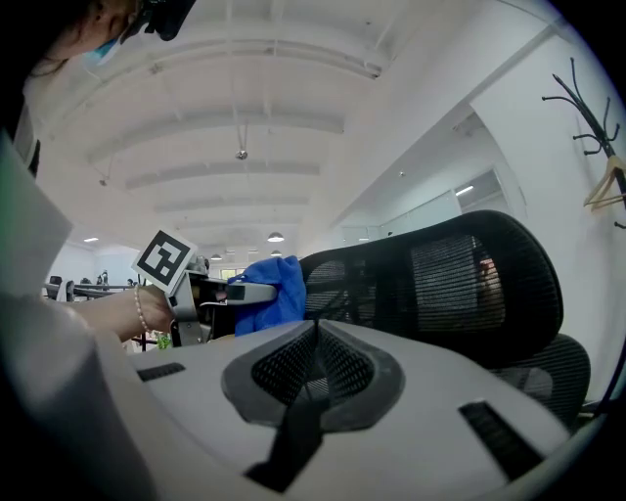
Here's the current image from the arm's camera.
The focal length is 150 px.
Q: Give the pixel coordinates of the cloth. Answer N/A if you can't see it.
A: x=288, y=294
Q: Could you estimate how far the spot at x=274, y=178 is from the camera?
A: Around 3.56 metres
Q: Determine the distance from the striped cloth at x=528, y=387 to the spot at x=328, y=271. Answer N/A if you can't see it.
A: N/A
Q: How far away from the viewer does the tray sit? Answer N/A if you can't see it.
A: N/A
